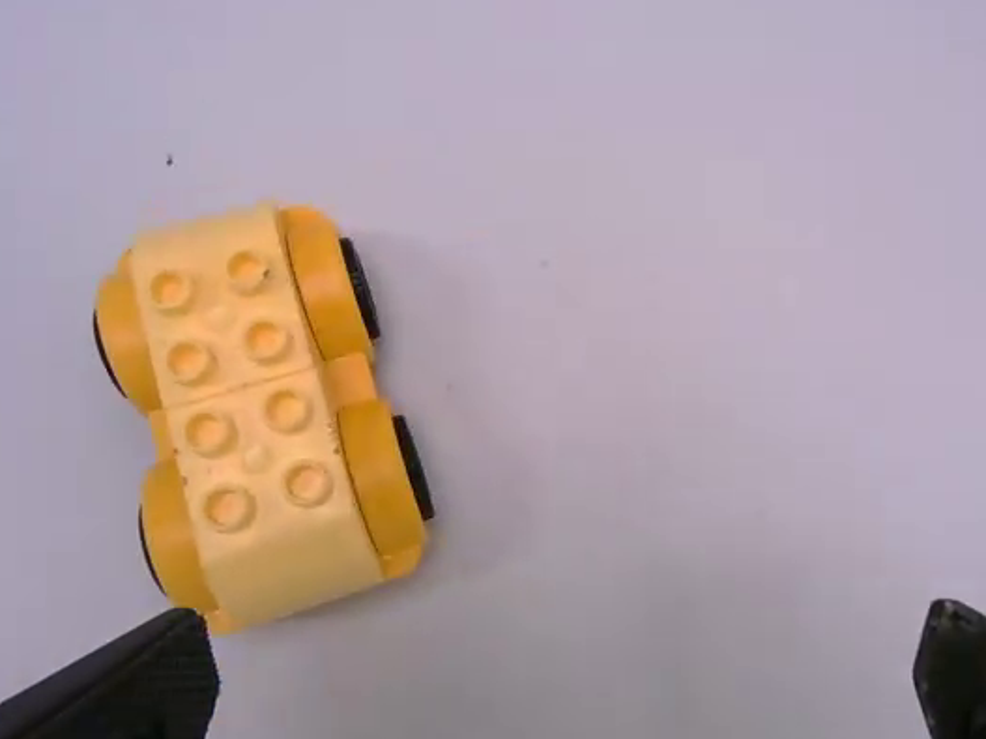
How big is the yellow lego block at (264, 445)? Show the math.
Physical span ≈ 8.7 cm
Edges: (201, 221), (310, 605)
Apparent span = √((310 − 201)² + (605 − 221)²) = 399 px
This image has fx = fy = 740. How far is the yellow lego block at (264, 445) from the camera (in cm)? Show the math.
Depth = focal length × physical span ÷ apparent span = 740 × 8.7 ÷ 399 = 16.1 cm
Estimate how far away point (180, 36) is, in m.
0.21
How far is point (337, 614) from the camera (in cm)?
18.1
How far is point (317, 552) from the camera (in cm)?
15.1
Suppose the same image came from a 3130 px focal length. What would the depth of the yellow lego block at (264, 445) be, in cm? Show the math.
Depth = focal length × physical span ÷ apparent span = 3130 × 8.7 ÷ 399 = 68.2 cm
